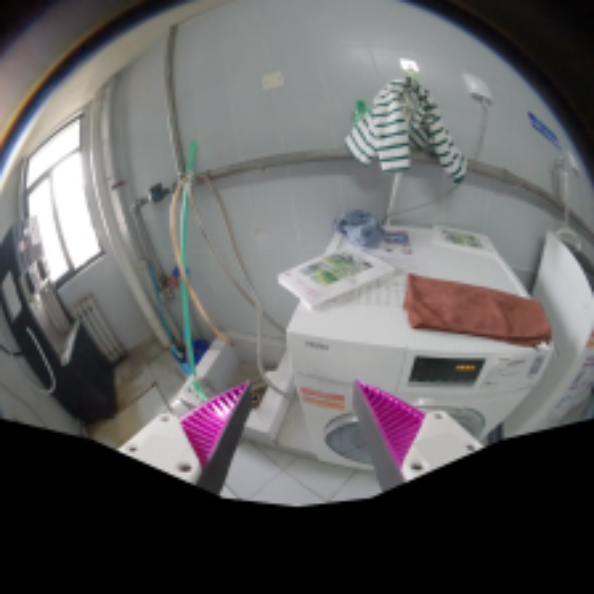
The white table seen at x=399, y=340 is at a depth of 34.1 centimeters.
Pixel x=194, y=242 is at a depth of 117.0 centimeters.
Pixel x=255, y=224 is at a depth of 99.8 centimeters.
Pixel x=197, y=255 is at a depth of 121.8 centimeters.
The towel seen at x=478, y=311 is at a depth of 33.4 centimeters.
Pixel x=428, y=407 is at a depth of 36.3 centimeters.
